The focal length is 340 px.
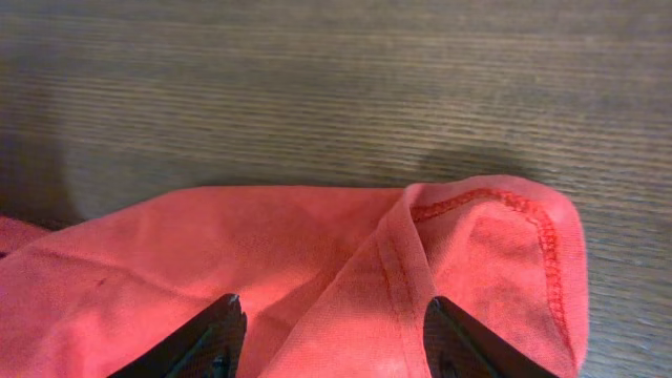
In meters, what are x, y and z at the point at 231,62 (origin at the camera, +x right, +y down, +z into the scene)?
(-0.045, -0.056, 0.151)

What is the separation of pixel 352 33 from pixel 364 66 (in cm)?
1.6

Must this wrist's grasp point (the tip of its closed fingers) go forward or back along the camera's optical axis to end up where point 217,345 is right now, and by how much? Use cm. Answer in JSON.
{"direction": "back", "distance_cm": 1.9}

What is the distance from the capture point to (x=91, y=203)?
0.510 ft

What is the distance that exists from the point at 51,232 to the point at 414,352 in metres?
0.16

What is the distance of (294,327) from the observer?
0.375 feet

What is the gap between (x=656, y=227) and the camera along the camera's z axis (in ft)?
0.40

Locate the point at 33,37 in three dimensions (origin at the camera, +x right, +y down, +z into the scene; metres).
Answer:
(-0.147, -0.074, 0.166)

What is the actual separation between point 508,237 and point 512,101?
0.05 m

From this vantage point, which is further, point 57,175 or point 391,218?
point 57,175

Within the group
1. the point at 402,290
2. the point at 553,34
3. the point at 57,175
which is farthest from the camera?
the point at 57,175

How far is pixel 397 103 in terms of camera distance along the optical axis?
139mm

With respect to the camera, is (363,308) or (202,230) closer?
(363,308)

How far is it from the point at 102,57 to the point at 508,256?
0.20m

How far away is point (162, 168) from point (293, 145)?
61 mm

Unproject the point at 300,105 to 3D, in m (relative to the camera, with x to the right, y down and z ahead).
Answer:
(-0.014, -0.035, 0.145)

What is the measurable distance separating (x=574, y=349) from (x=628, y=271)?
3.6cm

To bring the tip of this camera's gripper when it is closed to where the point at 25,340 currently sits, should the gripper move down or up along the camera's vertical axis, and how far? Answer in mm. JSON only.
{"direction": "down", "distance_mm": 22}

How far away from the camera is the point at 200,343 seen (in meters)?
0.07

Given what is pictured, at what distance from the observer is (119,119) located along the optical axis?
0.16m

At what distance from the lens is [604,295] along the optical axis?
0.12 metres

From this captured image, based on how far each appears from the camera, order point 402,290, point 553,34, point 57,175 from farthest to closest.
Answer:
point 57,175, point 553,34, point 402,290

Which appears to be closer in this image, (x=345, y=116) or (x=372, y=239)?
(x=372, y=239)

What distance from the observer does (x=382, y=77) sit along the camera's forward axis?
14.1 cm

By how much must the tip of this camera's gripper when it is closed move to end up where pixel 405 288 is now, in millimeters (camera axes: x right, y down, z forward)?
(24, -2, 16)

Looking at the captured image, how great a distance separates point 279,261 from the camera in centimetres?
12.8

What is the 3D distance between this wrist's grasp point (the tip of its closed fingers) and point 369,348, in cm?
2.6
